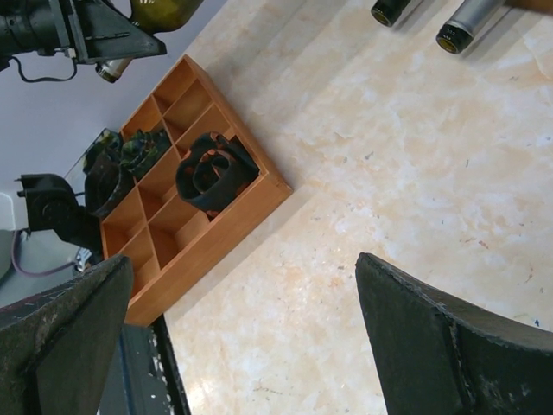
1. Please say distance from gripper finger tip until the wine bottle seen at (454, 38). (Unit: m)
0.306 m
2. Left/right offset of the wooden compartment tray seen at (174, 242) with respect to the end effector? (Unit: m)
0.103 m left
3. Along the direction of approach, how far does the wooden compartment tray seen at (174, 242) lie ahead of the tips? (Unit: m)
0.209 m
